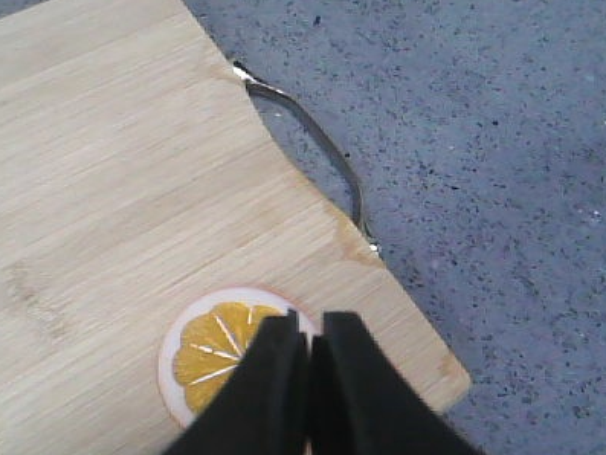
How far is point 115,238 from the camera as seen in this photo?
0.930ft

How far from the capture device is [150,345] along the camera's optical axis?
26.6 cm

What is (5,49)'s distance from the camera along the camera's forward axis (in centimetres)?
31.8

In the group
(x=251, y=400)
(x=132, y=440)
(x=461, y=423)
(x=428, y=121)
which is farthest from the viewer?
(x=428, y=121)

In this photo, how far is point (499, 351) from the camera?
11.57 inches

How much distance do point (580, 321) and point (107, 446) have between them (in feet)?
0.61

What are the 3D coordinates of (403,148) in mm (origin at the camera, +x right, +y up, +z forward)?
(45, 35, 333)

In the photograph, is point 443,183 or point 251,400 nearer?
point 251,400

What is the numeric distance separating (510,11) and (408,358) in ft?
0.66

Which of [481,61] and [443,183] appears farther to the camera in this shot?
[481,61]

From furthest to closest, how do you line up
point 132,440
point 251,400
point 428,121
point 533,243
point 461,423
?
point 428,121
point 533,243
point 461,423
point 132,440
point 251,400

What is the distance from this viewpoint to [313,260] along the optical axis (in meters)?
0.29

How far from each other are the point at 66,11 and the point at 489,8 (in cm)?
20.5

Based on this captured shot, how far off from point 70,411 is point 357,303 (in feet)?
0.35

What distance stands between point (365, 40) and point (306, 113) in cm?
5.8

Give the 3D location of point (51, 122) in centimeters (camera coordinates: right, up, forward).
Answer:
(-10.2, 4.3, 30.4)

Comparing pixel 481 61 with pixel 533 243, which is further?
pixel 481 61

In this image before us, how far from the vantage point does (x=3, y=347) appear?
0.26m

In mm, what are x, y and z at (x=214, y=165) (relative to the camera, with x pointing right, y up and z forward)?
(-36, 25, 301)

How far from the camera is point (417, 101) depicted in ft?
1.13

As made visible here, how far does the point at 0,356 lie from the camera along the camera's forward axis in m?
0.26

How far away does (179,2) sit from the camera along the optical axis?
0.34 meters

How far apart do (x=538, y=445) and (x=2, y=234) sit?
0.21 meters
